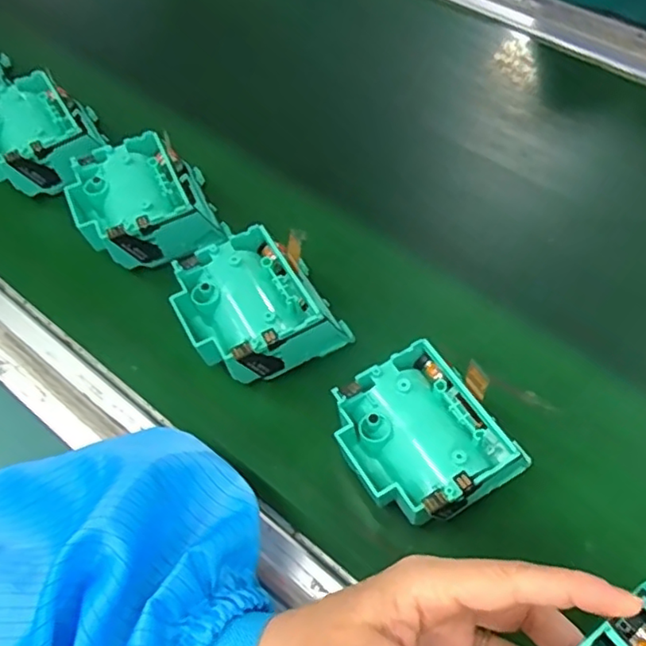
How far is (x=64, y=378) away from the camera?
35.0cm

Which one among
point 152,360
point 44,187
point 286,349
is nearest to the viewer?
point 286,349

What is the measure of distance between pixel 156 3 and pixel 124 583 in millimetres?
1207

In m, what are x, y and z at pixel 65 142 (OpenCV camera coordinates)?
(-0.163, -0.113, 0.419)

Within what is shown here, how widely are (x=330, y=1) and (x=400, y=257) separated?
1.549 ft

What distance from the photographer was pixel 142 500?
0.238 metres

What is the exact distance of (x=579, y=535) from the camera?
0.270 metres

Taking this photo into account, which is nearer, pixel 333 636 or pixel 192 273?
pixel 333 636

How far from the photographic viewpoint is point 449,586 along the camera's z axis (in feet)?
0.660

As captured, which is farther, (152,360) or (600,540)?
(152,360)

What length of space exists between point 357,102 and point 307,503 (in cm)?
93.5

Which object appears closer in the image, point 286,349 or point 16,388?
point 286,349

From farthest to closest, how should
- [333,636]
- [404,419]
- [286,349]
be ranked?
1. [286,349]
2. [404,419]
3. [333,636]

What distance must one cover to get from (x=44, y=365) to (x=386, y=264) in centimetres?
97.4

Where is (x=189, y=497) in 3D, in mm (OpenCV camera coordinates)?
(-55, 73, 251)

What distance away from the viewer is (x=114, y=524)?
0.224 meters

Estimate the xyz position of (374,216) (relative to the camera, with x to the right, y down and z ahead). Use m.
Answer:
(0.107, -0.207, 1.240)

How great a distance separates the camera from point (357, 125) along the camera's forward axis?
3.729ft

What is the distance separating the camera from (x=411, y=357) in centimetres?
30.1

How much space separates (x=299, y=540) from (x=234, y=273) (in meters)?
0.146

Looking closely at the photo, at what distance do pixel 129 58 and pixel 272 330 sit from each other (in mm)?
1086

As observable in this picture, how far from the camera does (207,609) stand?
220mm

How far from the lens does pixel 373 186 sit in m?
1.201
